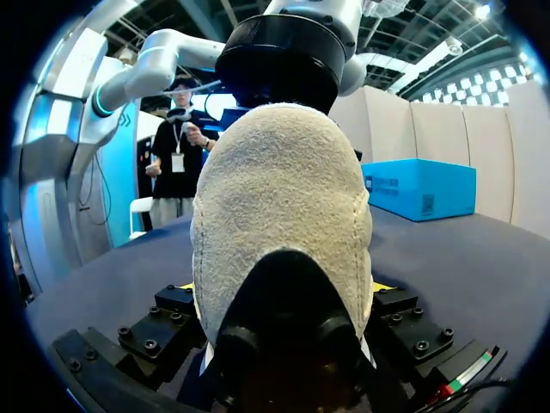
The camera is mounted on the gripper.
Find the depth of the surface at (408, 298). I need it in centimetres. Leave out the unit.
7.0
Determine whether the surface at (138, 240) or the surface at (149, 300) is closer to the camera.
surface at (149, 300)
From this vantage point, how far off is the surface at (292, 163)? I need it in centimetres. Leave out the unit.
6.4
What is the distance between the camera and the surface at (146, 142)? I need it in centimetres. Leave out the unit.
191.2
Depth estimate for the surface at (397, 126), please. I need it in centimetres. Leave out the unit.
164.7
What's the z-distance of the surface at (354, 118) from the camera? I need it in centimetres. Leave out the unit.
162.4
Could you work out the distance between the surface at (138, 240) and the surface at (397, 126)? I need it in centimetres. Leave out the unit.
234.4
